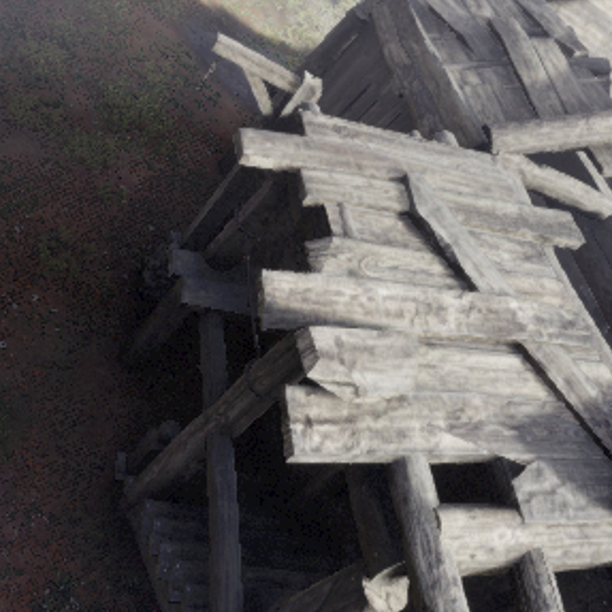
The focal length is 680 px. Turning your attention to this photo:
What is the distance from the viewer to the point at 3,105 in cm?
1218

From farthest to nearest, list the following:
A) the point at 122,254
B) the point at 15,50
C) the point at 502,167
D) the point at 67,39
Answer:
the point at 67,39 > the point at 15,50 > the point at 122,254 > the point at 502,167

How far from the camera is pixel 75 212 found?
1169 cm

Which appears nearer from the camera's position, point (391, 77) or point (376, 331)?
point (376, 331)

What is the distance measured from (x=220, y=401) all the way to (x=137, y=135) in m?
8.15

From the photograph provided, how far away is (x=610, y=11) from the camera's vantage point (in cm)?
1249

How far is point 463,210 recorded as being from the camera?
7083mm

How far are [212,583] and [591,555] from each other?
3.41 m

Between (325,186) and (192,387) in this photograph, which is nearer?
(325,186)

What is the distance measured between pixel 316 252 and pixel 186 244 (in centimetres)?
531

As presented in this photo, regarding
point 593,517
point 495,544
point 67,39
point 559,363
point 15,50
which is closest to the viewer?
point 495,544

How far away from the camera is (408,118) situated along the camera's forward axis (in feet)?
32.6

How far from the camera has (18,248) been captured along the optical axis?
10702 mm

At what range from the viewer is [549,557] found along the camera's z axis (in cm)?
507

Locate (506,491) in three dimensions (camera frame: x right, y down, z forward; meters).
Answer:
(1.49, 1.32, 5.26)

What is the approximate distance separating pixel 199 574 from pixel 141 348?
3710 mm

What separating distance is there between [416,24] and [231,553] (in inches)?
315

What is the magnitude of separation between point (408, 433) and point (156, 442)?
4.68m

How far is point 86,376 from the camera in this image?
1013cm

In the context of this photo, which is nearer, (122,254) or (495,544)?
(495,544)

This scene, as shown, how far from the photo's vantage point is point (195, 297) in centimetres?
847

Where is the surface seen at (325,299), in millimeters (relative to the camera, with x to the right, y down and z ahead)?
(164, -93, 5522)

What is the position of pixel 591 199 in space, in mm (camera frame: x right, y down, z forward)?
(4066, -1554, 9380)
